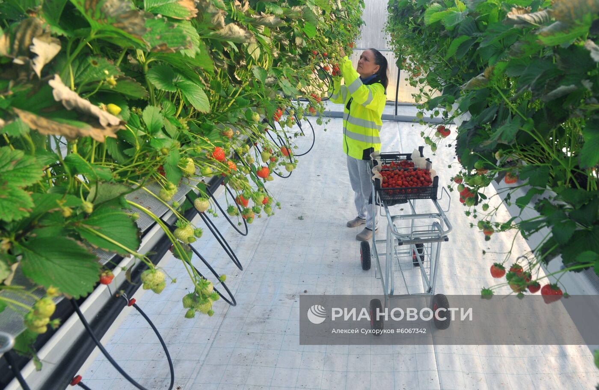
From the image, the width of the black plastic crate at [404, 190] is estimated at 0.41 m.
In camera coordinates, the woman picking strawberries at [361, 127] has a depth of 4.88 m.
The longest visible dimension of the woman picking strawberries at [361, 127] is 1.63 m.
From the black plastic crate at [404, 190] to the woman picking strawberries at [361, 127] it is 1.22 m.
